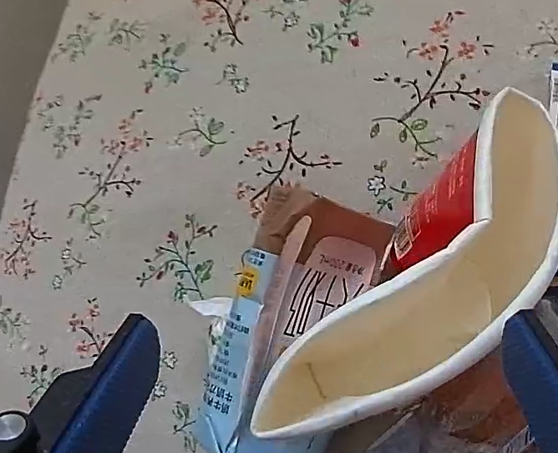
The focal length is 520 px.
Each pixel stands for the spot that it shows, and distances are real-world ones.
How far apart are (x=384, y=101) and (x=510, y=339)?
0.170 m

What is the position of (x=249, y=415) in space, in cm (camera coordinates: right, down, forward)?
(-1.3, 7.5, 19.6)

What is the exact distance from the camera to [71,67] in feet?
1.188

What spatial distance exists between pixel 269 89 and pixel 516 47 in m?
0.134

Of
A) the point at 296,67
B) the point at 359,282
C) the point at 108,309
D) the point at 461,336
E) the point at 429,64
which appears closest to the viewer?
the point at 461,336

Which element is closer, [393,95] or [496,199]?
[496,199]

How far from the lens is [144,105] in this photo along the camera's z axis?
0.315 meters

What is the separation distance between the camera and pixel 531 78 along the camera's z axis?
22.4 centimetres

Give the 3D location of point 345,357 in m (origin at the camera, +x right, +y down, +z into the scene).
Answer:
(0.017, 0.034, 0.129)

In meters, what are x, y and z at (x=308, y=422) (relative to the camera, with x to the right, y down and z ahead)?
(0.007, 0.049, 0.123)

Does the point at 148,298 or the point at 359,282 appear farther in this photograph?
the point at 148,298

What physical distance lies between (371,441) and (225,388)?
72 millimetres

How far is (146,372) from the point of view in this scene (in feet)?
0.352

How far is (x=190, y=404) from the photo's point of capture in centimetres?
25.9

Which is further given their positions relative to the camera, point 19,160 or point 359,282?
point 19,160

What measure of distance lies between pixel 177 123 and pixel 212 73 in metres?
0.036

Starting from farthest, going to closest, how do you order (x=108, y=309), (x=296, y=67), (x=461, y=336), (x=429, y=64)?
(x=108, y=309) → (x=296, y=67) → (x=429, y=64) → (x=461, y=336)

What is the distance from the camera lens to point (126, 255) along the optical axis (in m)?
0.295

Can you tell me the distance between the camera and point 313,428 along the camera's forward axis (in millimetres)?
123

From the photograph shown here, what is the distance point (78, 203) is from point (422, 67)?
22.6 centimetres

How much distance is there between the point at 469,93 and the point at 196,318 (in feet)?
0.592

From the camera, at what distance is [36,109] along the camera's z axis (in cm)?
37.0

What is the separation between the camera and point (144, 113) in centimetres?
31.3
